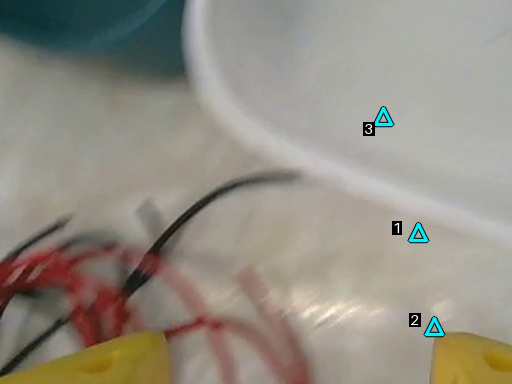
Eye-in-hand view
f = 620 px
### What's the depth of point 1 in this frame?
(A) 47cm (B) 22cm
B

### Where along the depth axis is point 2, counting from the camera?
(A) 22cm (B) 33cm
A

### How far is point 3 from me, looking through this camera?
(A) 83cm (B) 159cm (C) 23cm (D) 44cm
C

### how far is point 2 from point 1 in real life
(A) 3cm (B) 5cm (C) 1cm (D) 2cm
A

